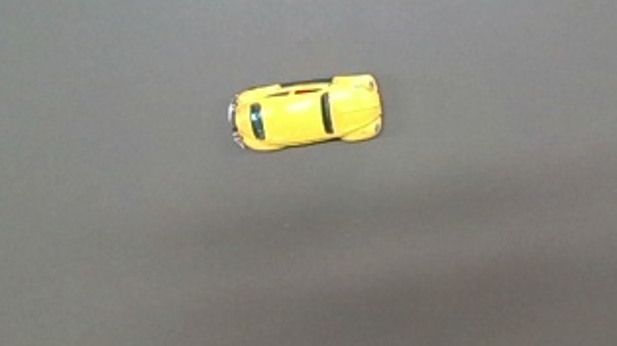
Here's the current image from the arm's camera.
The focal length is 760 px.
Query: How wide do my fingers need to spread to hold the car? (in mm)
Result: 43 millimetres.
Query: In this picture, how far from the camera is the car? (in mm)
Result: 536 millimetres.
